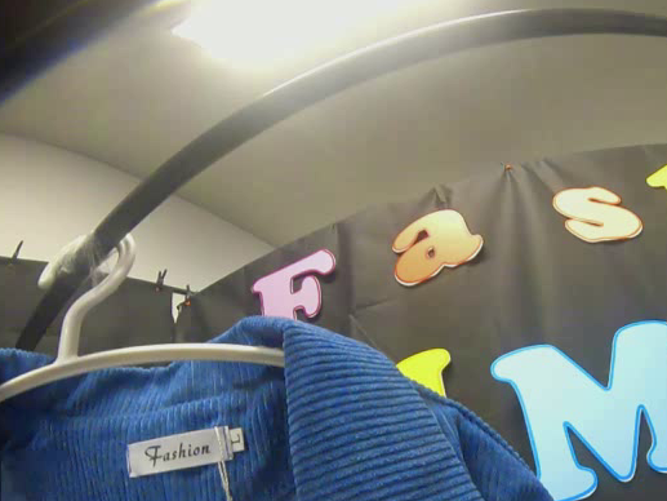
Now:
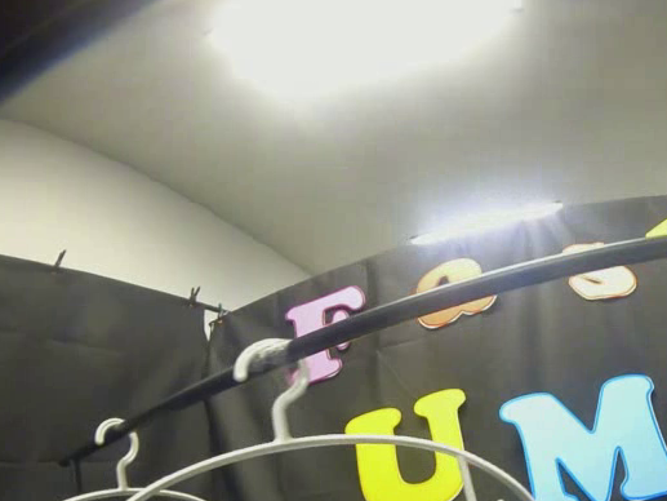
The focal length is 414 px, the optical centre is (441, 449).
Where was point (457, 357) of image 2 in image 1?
[440, 313]
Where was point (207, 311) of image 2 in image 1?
[174, 294]
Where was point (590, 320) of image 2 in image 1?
[593, 265]
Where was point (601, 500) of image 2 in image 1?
[624, 472]
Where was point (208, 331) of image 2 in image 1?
[175, 313]
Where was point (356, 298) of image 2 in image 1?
[326, 262]
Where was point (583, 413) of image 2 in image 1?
[594, 367]
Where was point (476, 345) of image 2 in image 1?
[462, 299]
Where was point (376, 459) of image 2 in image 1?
hidden
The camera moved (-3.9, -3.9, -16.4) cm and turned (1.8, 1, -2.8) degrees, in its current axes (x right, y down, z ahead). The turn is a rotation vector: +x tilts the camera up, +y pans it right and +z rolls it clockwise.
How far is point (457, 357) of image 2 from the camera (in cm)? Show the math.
Match in image 1: (440, 313)
Lens distortion: too large to triangulate
Depth by eye ~ 101.0 cm
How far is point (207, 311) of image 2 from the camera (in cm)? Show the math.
Match in image 1: (174, 294)
Lens distortion: too large to triangulate
Depth by eye ~ 131.9 cm
